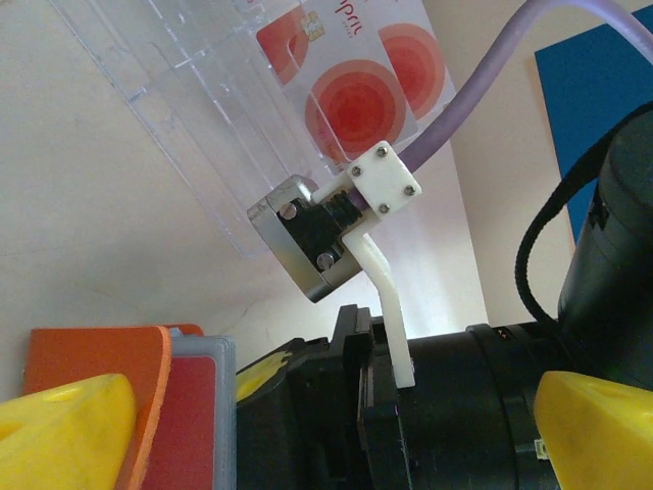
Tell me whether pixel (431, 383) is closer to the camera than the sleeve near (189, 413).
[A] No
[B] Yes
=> [A]
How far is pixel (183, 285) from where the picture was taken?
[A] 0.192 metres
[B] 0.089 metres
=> [A]
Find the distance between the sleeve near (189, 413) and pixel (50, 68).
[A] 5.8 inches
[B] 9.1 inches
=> [A]
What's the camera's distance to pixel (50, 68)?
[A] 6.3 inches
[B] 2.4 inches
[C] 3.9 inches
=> [A]
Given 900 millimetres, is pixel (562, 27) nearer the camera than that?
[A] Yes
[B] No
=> [A]
